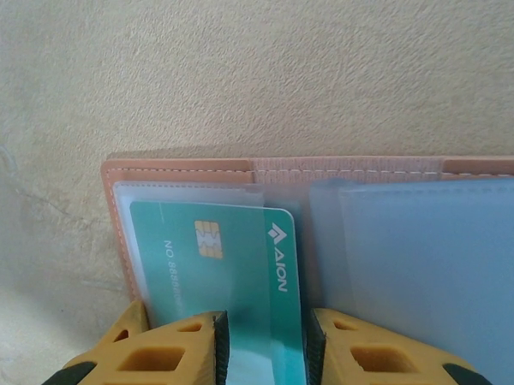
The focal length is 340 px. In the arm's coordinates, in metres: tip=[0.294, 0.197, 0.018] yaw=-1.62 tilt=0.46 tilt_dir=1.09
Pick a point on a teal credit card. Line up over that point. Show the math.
Teal credit card: pixel (243, 257)
Going straight down, the gripper lands at: (269, 324)
Error right in the picture ≈ -0.007 m
Error up in the picture ≈ 0.021 m
Picture right, in the arm's axes = (cos(yaw), sin(yaw)) = (cos(-1.62), sin(-1.62)) = (-0.049, -0.999)
Picture up, in the arm's axes = (-sin(yaw), cos(yaw)) = (0.999, -0.049)
Move = error right × picture right + error up × picture up = -0.007 × (-0.049, -0.999) + 0.021 × (0.999, -0.049) = (0.021, 0.006) m
Goal = tip + move = (0.294, 0.197) + (0.021, 0.006) = (0.315, 0.203) m
Distance to move = √(0.021² + 0.006²) = 0.022 m
Lined up to begin with (within 0.02 m)? 0.022 ≥ 0.02, so no
